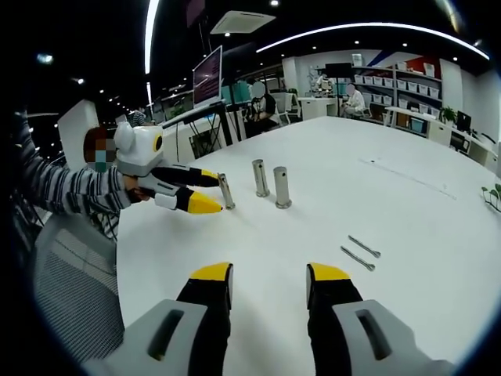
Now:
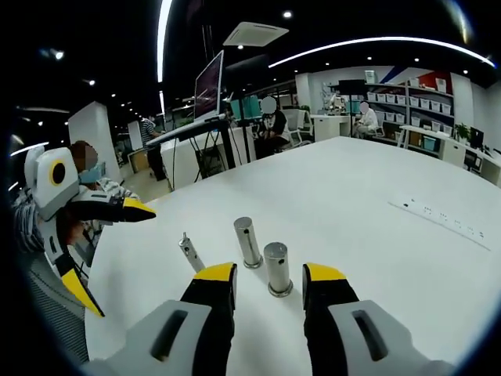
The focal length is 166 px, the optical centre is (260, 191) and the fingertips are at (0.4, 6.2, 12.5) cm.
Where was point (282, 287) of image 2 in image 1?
[284, 201]
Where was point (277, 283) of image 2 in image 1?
[281, 197]
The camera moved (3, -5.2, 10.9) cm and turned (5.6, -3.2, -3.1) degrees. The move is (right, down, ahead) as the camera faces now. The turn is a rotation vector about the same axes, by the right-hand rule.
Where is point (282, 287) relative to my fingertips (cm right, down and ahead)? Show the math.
Match in image 1: (284, 201)
Lens distortion: too large to triangulate
Depth by eye ~ 14.1 cm
Right of the camera ~ 2.1 cm
Down from the camera ~ 9.3 cm
Offset = (right, down, depth) - fingertips = (2.1, 9.3, 14.1) - (0.4, 6.2, 12.5) = (1.7, 3.1, 1.6) cm
Between the fingers? no
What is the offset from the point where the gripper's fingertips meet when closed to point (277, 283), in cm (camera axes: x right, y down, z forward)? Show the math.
Match in image 1: (281, 197)
Lens distortion: too large to triangulate
Depth by eye ~ 13.7 cm
Right of the camera ~ 1.5 cm
Down from the camera ~ 8.6 cm
Offset = (right, down, depth) - fingertips = (1.5, 8.6, 13.7) - (0.4, 6.2, 12.5) = (1.1, 2.4, 1.2) cm
Between the fingers? no
